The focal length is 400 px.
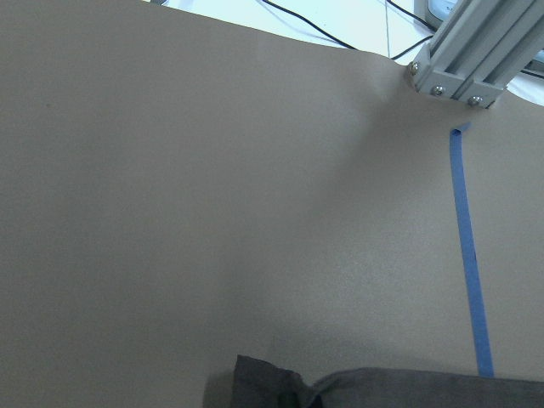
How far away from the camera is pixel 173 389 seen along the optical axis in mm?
186

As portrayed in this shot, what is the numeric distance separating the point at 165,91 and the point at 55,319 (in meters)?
0.156

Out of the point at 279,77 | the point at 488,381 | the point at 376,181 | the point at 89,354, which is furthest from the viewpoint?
the point at 279,77

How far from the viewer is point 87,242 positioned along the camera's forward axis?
21.0cm

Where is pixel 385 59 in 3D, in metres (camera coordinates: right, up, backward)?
(0.093, 0.121, -0.327)

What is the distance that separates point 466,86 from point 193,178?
8.73 inches

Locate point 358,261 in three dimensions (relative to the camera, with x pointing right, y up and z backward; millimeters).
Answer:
(52, -33, -238)

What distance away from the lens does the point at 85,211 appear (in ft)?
0.713

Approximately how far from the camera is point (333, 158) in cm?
27.1

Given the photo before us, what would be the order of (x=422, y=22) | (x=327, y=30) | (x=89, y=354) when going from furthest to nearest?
(x=422, y=22) → (x=327, y=30) → (x=89, y=354)

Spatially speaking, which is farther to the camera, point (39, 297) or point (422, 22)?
point (422, 22)

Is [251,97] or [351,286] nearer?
[351,286]

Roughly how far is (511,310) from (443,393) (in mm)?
75

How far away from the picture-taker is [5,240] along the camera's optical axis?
202 mm

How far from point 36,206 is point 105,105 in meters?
0.079

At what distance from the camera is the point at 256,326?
0.681 feet

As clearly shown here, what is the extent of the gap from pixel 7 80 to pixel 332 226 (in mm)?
223

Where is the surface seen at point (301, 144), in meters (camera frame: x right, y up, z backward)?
(0.020, 0.043, -0.270)

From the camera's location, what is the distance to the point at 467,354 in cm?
22.5

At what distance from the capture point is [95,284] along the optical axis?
0.658ft

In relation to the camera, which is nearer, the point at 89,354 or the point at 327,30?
the point at 89,354

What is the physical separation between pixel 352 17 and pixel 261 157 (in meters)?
0.364

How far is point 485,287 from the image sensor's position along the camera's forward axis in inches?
9.78
